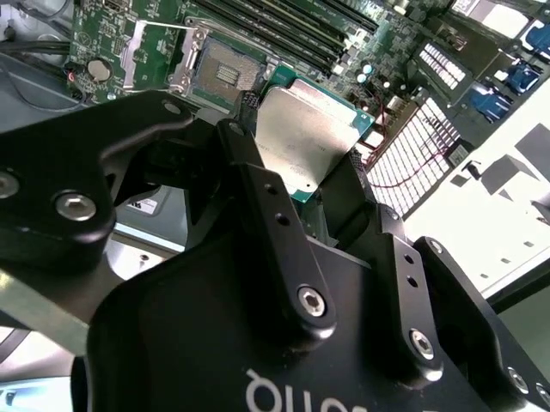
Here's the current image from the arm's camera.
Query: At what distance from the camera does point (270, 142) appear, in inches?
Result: Depth: 5.9 in.
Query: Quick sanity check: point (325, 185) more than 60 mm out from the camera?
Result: yep
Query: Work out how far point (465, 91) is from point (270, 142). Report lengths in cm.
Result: Looks like 15.0 cm.
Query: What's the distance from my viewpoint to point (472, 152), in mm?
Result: Approximately 200 mm.
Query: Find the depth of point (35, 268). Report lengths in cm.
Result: Depth: 6.2 cm.
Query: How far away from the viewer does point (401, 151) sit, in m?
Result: 0.299 m or so.
